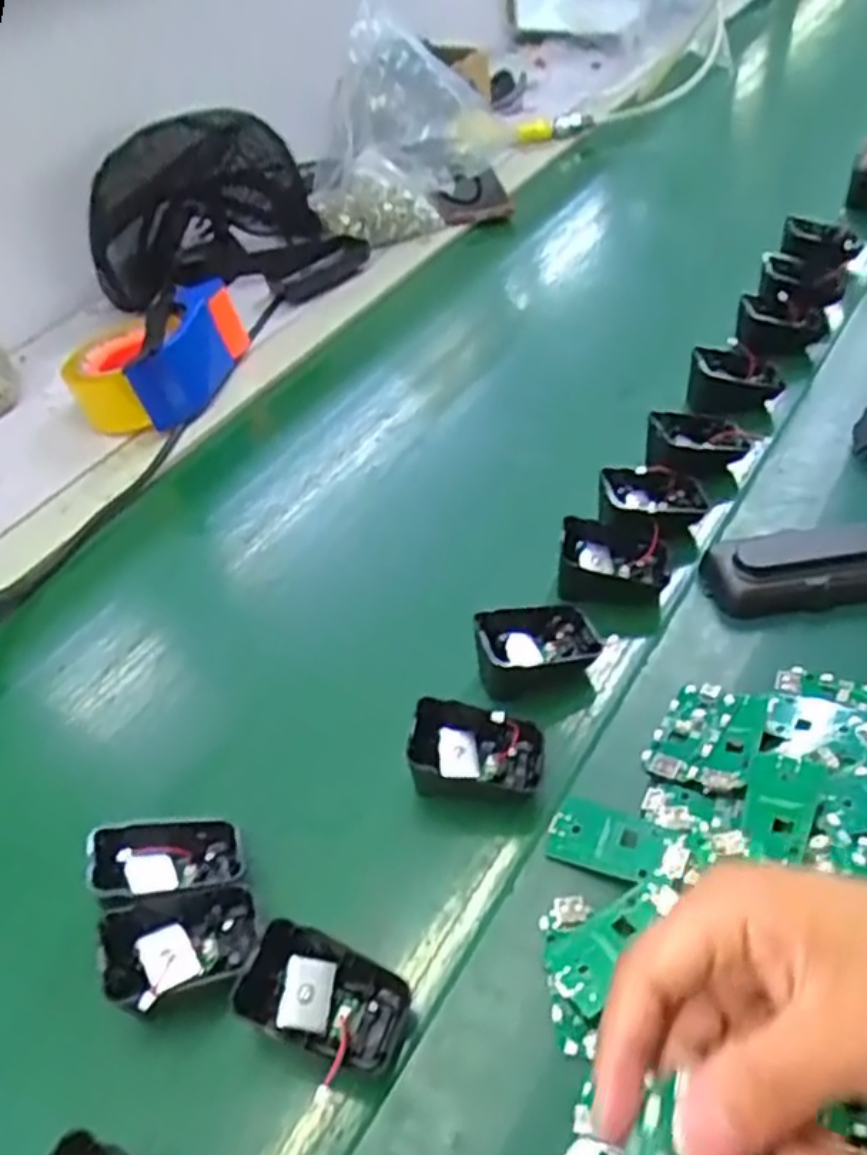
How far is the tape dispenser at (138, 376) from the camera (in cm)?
74.0
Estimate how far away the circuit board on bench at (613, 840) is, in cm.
41.1
